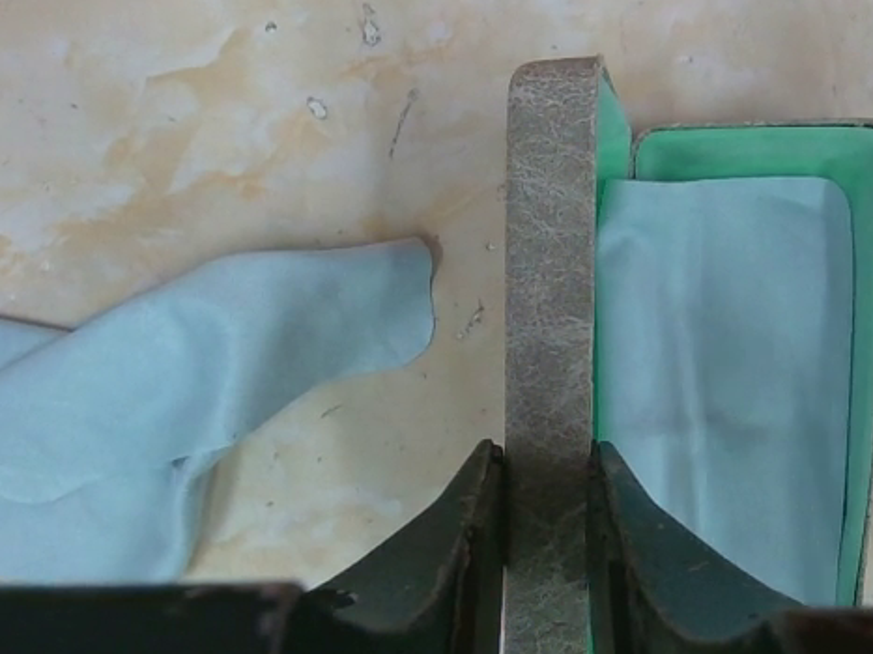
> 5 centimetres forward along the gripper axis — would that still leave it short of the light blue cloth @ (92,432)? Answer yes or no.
no
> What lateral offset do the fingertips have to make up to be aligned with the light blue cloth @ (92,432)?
About 116 millimetres left.
